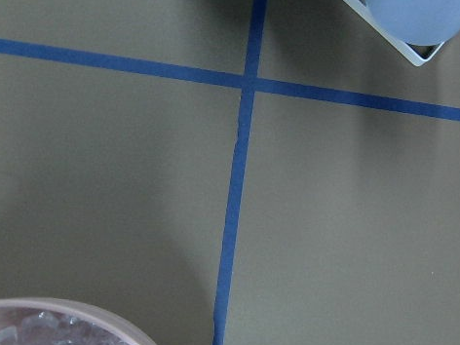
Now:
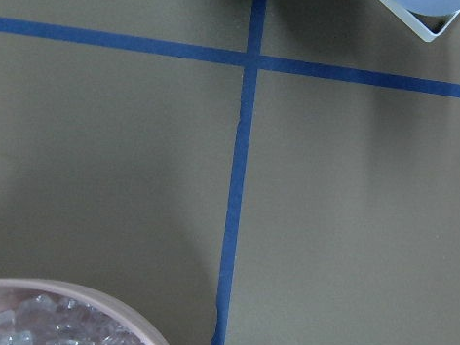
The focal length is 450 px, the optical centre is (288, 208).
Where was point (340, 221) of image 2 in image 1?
[333, 237]
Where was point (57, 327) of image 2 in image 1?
[58, 343]
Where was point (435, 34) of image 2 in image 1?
[424, 59]
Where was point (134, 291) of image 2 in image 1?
[134, 306]
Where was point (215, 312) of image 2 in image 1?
[213, 326]
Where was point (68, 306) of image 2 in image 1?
[70, 322]
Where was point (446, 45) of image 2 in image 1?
[435, 69]
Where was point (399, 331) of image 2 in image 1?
[389, 343]
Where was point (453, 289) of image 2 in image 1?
[441, 303]
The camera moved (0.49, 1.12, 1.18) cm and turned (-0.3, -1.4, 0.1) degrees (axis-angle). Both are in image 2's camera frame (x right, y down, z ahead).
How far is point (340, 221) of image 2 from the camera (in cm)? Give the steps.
Match in image 1: (333, 237)
Lens distortion: small
With the camera's turn undone = (333, 237) rotated by (0.3, 1.4, -0.1) degrees = (344, 235)
Parallax in y = 235 − 221 = 14 px
Pixels from centre = 235 − 208 = 27 px
Depth = (focal length × move down − pixels from centre × move ahead) ÷ parallax = (450 × 1.12 − 27 × 1.18) ÷ 14 = (504 − 31.86) ÷ 14 = 472.14 ÷ 14 = 33.7 cm
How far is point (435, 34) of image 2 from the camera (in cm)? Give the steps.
Match in image 1: (424, 59)
Lens distortion: small
With the camera's turn undone = (424, 59) rotated by (0.3, 1.4, -0.1) degrees = (436, 55)
Parallax in y = 55 − 34 = 21 px
Pixels from centre = 55 − 208 = -153 px
Depth = (focal length × move down − pixels from centre × move ahead) ÷ parallax = (450 × 1.12 − (-153) × 1.18) ÷ 21 = (504 − (-180.54)) ÷ 21 = 684.54 ÷ 21 = 32.6 cm
